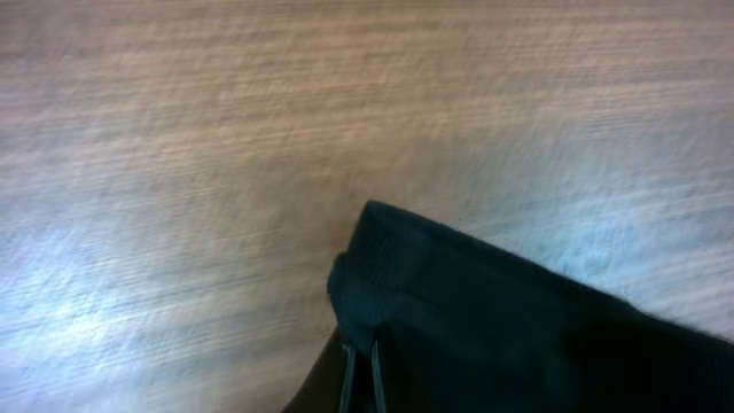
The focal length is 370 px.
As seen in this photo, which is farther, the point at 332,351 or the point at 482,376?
the point at 482,376

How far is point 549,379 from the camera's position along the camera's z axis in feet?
0.34

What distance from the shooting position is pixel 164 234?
10.0 cm

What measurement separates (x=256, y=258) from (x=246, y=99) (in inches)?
1.88

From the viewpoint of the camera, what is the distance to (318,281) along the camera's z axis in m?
0.11

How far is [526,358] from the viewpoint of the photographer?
4.09 inches

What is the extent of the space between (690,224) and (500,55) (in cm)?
9.5

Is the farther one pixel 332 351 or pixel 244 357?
pixel 244 357

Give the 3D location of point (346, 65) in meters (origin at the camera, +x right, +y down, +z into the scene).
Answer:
(-0.007, -0.046, 0.121)

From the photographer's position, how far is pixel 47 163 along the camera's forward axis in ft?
0.32

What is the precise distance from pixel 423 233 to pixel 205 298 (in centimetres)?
6.3

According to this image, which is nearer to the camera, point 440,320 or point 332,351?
point 332,351

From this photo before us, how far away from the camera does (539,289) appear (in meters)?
0.11

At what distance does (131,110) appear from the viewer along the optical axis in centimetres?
10.4

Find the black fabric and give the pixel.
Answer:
(379, 270)

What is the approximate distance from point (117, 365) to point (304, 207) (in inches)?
2.44

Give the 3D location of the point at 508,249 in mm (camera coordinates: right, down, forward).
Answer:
(45, 14, 120)

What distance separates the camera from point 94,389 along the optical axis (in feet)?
0.30
